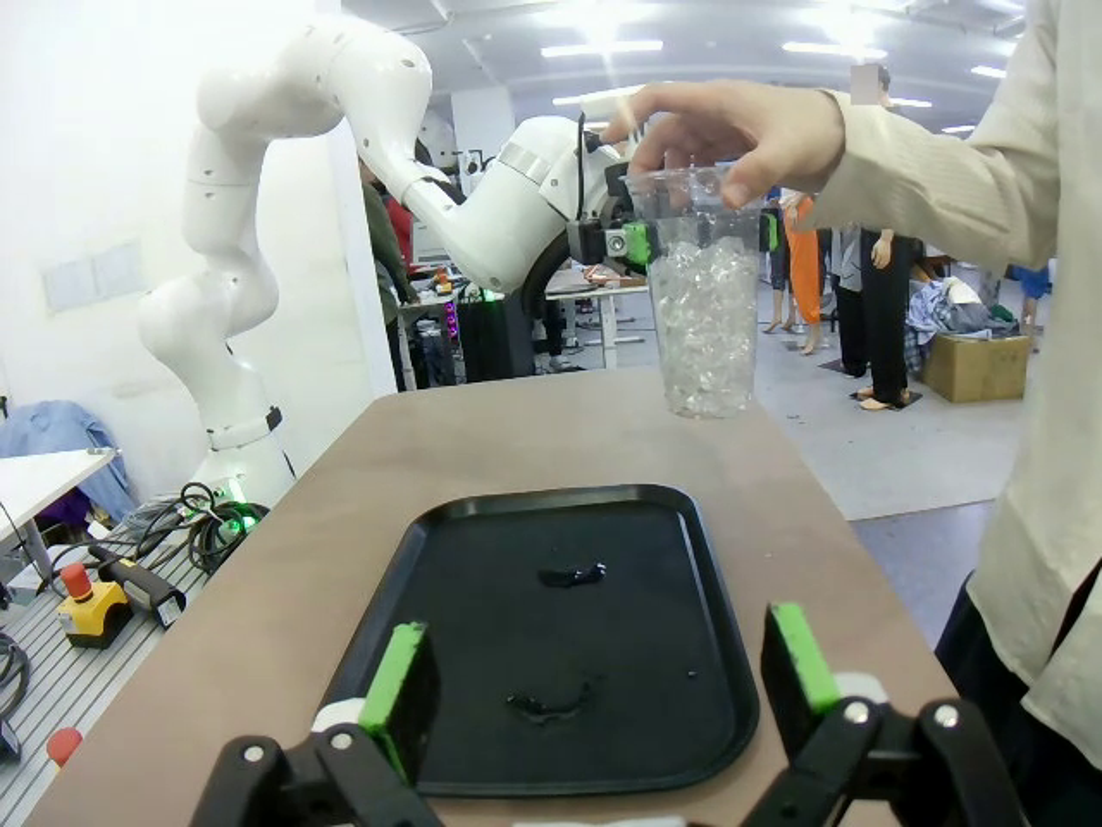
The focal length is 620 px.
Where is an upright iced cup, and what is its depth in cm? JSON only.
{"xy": [703, 329], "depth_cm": 35.8}
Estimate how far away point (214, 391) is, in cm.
79.3
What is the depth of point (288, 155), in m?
1.611
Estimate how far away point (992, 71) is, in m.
4.284
